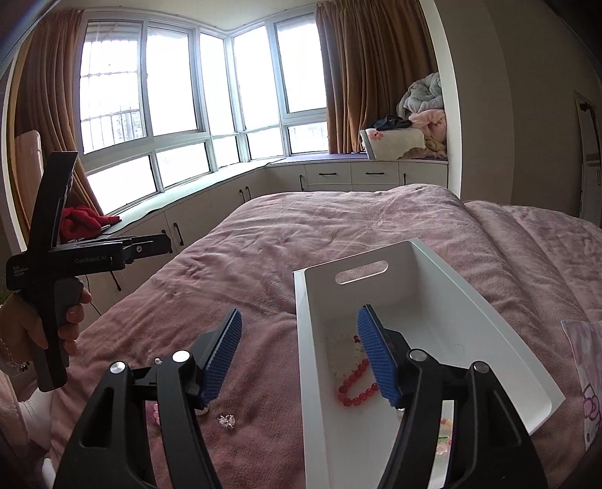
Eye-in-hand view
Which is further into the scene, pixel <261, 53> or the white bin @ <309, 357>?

pixel <261, 53>

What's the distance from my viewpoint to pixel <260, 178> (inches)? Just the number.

70.7

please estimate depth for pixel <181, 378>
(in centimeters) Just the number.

6.3

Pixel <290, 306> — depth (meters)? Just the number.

0.380

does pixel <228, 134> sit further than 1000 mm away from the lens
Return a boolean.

True

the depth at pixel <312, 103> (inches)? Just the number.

78.9

